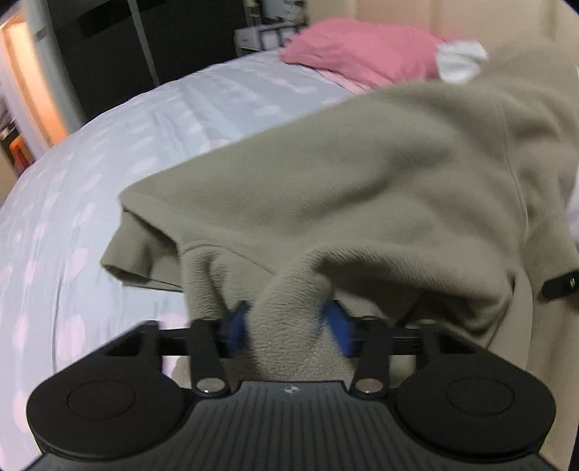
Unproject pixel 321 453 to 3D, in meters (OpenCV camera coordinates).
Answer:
(0.005, 0.044, 0.041)

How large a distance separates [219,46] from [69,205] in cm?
217.0

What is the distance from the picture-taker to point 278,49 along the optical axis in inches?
54.81

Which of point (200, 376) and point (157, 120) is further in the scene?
point (157, 120)

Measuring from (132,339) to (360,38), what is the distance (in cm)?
101.5

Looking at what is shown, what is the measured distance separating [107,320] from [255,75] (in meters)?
1.060

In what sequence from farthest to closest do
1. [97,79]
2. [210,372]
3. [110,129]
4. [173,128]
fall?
[97,79] → [110,129] → [173,128] → [210,372]

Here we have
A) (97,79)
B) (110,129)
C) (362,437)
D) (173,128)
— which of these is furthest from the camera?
(97,79)

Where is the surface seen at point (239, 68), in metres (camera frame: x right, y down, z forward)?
(-0.279, -0.853, 1.142)

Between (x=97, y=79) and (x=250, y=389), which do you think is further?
(x=97, y=79)

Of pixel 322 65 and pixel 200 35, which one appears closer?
pixel 322 65

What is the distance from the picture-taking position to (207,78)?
111.1cm

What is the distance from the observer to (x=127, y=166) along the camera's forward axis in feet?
2.004

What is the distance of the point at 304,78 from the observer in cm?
86.3

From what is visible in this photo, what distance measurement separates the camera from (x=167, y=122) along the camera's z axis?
30.27 inches

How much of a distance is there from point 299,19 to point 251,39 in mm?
376

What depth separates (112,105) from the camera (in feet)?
5.932

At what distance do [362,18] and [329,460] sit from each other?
1.487 metres

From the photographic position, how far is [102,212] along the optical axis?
49.1 centimetres

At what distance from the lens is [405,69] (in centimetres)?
61.3

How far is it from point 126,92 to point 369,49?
221.5 centimetres

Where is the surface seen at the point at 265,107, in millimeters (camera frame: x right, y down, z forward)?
(-85, -374, 710)

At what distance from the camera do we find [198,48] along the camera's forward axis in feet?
6.114
